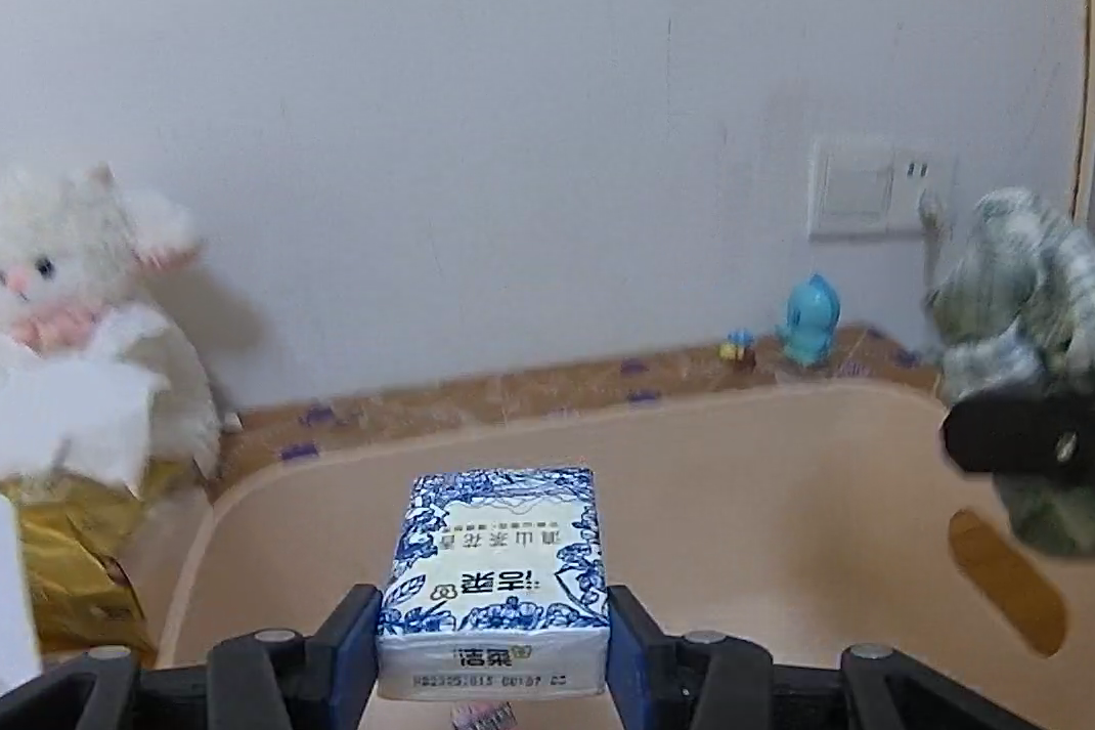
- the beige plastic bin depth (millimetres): 337
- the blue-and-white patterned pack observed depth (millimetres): 133
